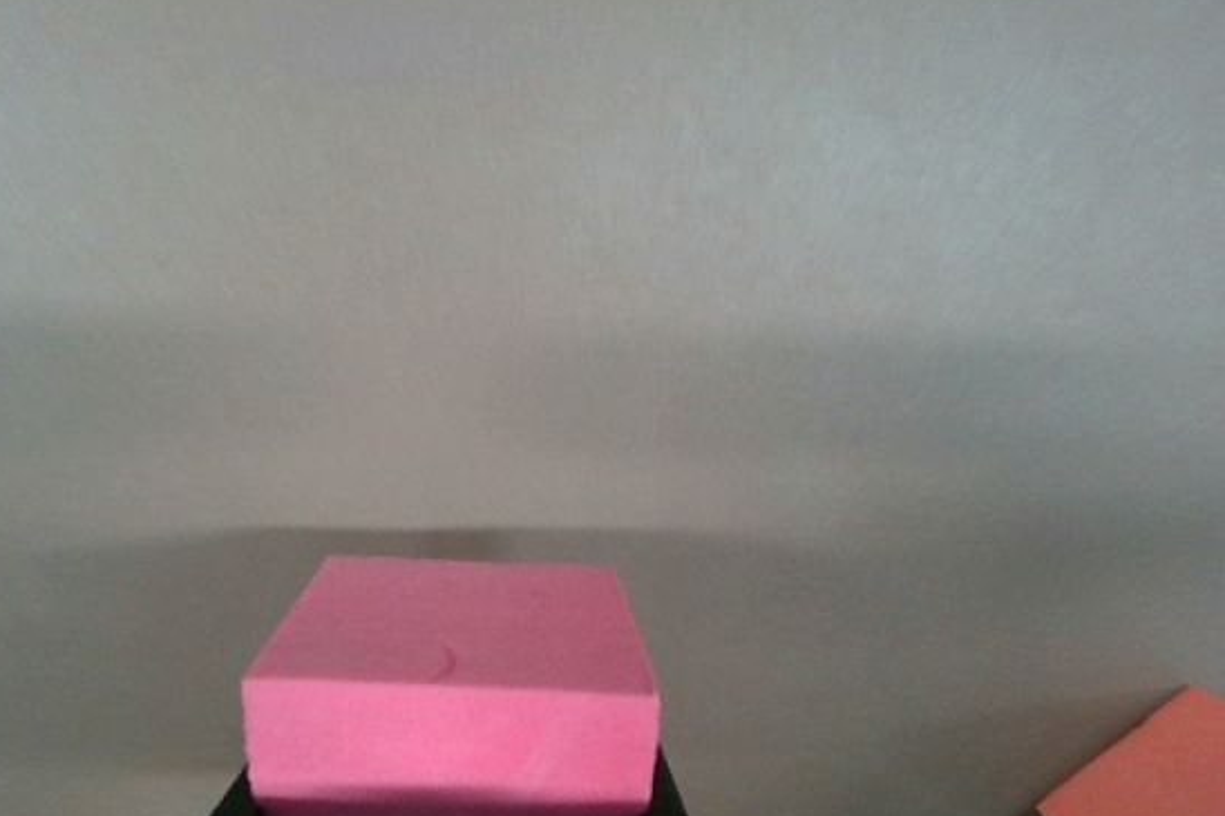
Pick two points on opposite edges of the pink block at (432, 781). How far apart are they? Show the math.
Real span ≈ 6.0 cm
Endpoints: (251, 781), (651, 781)
Span in the image = 651 − 251 = 400 px
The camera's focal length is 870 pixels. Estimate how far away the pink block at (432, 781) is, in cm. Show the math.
Distance from the camera = focal length × real span ÷ span in the image = 870 × 6.0 ÷ 400 = 13.1 cm
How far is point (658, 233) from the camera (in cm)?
21.5
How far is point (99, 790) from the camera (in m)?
0.23
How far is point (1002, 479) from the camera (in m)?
0.24
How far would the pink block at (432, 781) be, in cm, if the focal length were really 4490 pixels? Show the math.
Distance from the camera = focal length × real span ÷ span in the image = 4490 × 6.0 ÷ 400 = 67.3 cm
